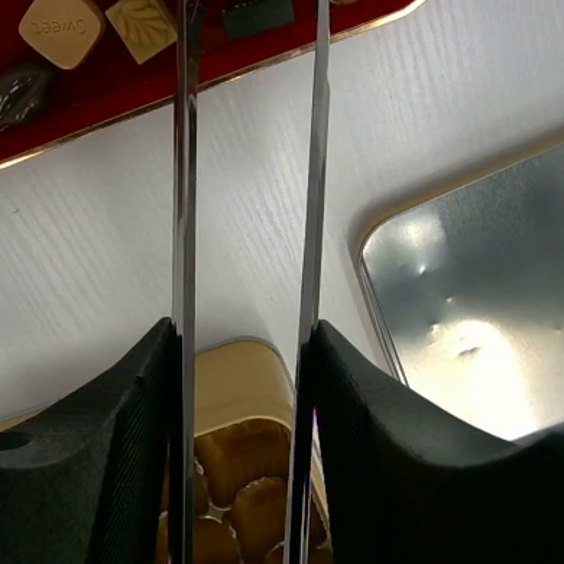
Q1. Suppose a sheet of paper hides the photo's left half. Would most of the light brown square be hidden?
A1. Yes.

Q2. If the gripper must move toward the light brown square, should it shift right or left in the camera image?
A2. Left.

